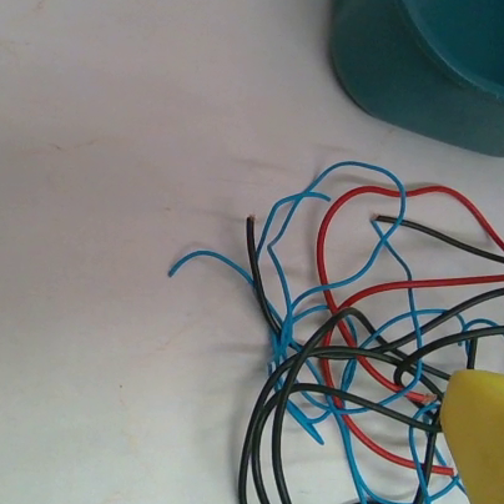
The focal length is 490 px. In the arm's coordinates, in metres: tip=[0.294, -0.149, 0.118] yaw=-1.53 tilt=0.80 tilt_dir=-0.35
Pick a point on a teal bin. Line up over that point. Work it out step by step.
Teal bin: pixel (459, 16)
Going straight down, the gripper lands at: (99, 376)
Gap right in the picture ≈ 0.208 m
Gap up in the picture ≈ 0.204 m
Picture right, in the arm's axes = (cos(yaw), sin(yaw)) = (cos(-1.53), sin(-1.53)) = (0.041, -0.999)
Picture up, in the arm's axes = (-sin(yaw), cos(yaw)) = (0.999, 0.041)
Move = gap right * picture right + gap up * picture up = 0.208 * (0.041, -0.999) + 0.204 * (0.999, 0.041) = (0.212, -0.199) m
Target = tip + move = (0.294, -0.149) + (0.212, -0.199) = (0.506, -0.348) m
Distance to move = sqrt(0.212^2 + (-0.199)^2) = 0.291 m
Lined up before moving (within 0.02 m)? 0.291 >= 0.02, so no
